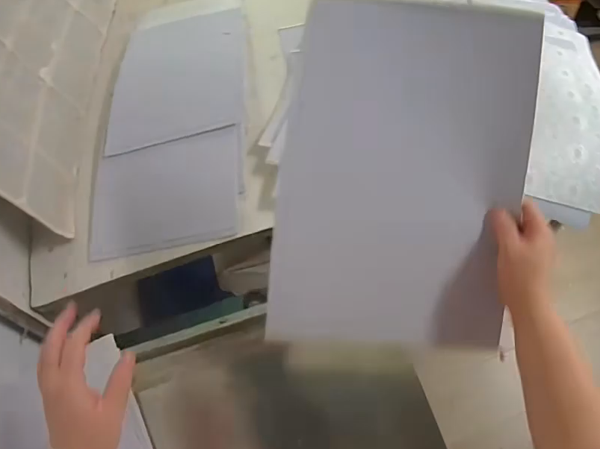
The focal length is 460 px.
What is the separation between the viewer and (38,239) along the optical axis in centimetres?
74.6

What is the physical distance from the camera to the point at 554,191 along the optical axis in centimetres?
73.8

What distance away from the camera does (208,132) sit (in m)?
0.79

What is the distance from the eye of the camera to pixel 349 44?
625 millimetres

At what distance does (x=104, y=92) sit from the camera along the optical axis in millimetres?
932

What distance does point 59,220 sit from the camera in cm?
71.8

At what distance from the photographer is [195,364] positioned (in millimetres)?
557

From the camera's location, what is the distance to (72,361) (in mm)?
349
